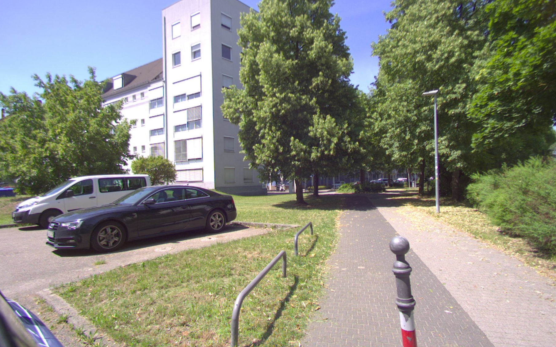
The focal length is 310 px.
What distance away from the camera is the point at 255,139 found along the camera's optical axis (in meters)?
16.4

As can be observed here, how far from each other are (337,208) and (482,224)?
709 centimetres

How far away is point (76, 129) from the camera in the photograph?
58.9 feet

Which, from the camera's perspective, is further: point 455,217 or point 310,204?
point 310,204

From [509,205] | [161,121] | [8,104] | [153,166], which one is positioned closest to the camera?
[509,205]

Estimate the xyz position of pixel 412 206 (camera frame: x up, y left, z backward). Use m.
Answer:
(-1.56, -6.58, -14.89)

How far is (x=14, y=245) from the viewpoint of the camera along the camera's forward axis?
7634mm

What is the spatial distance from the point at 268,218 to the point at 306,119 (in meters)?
5.82

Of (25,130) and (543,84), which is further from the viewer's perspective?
(25,130)

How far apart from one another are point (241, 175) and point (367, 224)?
2375 centimetres

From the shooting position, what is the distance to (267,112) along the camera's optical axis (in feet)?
48.0

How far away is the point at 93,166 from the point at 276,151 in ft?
41.4

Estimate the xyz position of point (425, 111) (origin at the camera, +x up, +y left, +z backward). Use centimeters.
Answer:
(279, -680, -1408)

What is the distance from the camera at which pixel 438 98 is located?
12.1 metres

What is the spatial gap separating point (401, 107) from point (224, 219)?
961cm

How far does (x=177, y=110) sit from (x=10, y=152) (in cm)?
1545

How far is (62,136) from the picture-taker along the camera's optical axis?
19.2 m

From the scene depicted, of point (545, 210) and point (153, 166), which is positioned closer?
point (545, 210)

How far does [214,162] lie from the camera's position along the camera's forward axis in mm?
29573

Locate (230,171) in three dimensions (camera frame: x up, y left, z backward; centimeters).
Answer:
(18, 485, -3112)

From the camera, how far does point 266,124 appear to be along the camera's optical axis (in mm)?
14995

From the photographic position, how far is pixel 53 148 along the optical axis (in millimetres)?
16811

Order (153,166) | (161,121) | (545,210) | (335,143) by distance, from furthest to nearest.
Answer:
(161,121)
(153,166)
(335,143)
(545,210)
